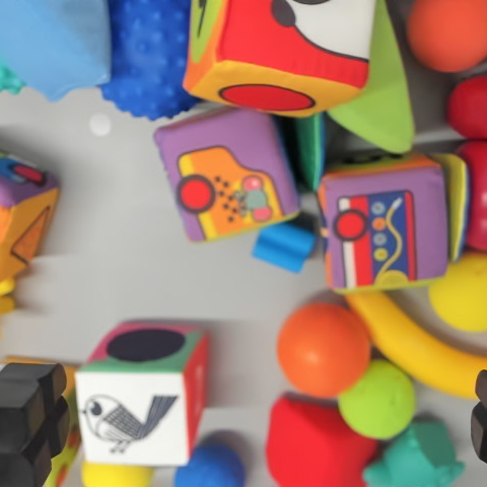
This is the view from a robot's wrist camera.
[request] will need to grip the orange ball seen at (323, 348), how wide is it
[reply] 7.2 centimeters
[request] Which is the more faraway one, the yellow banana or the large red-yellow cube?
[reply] the yellow banana
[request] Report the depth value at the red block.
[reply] 41.8 centimeters
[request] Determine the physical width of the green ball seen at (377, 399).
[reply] 6.0 centimeters
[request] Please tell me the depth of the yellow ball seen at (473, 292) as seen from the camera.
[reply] 37.1 centimeters
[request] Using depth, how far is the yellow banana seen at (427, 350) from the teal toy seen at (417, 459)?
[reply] 8.9 centimeters
